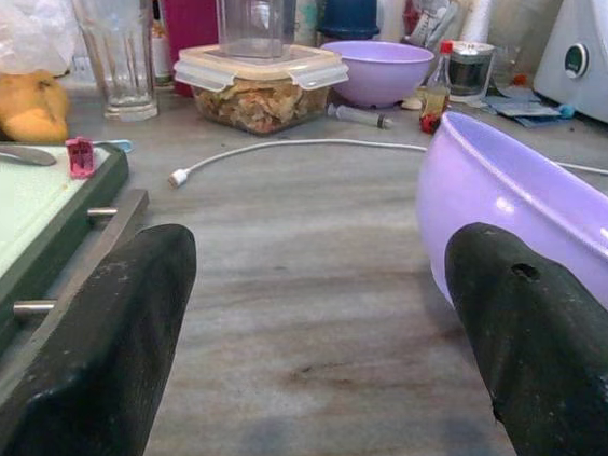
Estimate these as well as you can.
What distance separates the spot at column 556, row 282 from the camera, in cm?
approximately 7.1 cm

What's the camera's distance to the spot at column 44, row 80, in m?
approximately 0.387 m

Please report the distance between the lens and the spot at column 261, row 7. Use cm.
approximately 40.3 cm

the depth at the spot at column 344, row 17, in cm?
approximately 59.2 cm

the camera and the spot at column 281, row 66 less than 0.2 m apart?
nope

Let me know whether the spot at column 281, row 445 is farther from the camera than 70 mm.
yep

